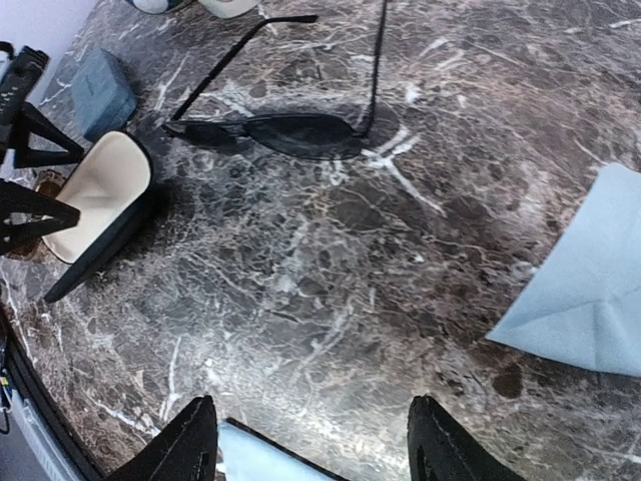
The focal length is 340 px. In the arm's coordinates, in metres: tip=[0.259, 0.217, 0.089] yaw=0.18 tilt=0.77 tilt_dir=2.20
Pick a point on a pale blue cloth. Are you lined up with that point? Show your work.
Pale blue cloth: pixel (575, 316)
Spot straight below the gripper: (374, 374)
Gap right in the picture ≈ 0.102 m
Gap up in the picture ≈ 0.024 m
Picture right, in the arm's axes = (cos(yaw), sin(yaw)) = (cos(0.18), sin(0.18)) = (0.984, 0.179)
Picture up, in the arm's axes = (-sin(yaw), cos(yaw)) = (-0.179, 0.984)
Move = gap right × picture right + gap up × picture up = 0.102 × (0.984, 0.179) + 0.024 × (-0.179, 0.984) = (0.096, 0.042) m
Goal = tip + move = (0.259, 0.217) + (0.096, 0.042) = (0.355, 0.259) m
Distance to move = √(0.096² + 0.042²) = 0.105 m
Lined up (within 0.02 m)? 0.105 ≥ 0.02, so no
